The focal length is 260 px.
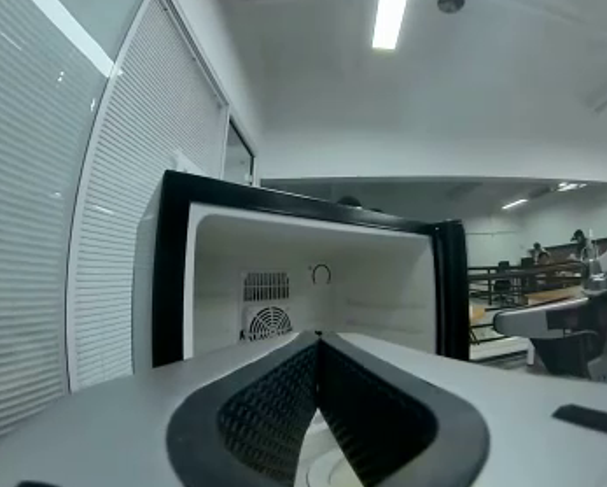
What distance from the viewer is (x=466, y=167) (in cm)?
276.2

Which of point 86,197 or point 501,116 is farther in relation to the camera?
point 501,116

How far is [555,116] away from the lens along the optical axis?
245.5 cm

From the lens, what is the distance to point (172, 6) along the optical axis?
0.93 meters

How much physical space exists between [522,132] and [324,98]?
2.67 meters

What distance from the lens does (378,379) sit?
7.9 centimetres

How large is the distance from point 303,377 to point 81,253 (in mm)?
921

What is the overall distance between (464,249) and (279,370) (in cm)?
41.8

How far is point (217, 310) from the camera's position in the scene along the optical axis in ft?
1.33

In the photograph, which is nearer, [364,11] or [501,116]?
[364,11]

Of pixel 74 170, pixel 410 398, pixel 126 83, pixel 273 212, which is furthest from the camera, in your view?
pixel 126 83

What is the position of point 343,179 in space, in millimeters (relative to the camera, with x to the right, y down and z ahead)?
(460, -725, 2923)

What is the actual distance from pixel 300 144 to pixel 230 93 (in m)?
1.17

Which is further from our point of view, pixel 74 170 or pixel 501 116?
pixel 501 116

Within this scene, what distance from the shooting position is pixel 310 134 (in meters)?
2.86

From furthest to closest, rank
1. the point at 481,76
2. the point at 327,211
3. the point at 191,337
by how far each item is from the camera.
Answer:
1. the point at 481,76
2. the point at 327,211
3. the point at 191,337

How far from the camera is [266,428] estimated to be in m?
0.08

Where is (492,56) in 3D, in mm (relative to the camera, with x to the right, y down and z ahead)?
(2013, -1917, 1984)

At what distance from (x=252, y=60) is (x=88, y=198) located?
7.780 feet

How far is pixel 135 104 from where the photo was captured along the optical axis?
883 mm

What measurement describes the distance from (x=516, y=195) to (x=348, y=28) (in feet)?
12.37

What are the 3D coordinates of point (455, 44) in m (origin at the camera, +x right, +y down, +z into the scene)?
(1.522, -1.937, 1.937)

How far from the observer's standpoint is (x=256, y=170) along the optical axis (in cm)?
286.3
